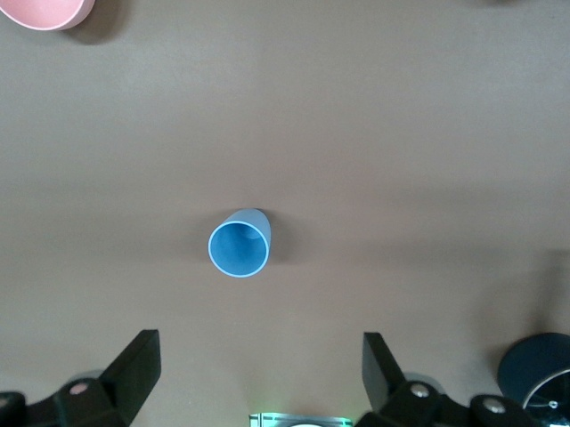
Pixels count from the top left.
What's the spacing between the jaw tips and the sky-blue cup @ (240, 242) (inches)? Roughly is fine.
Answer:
approximately 14 in
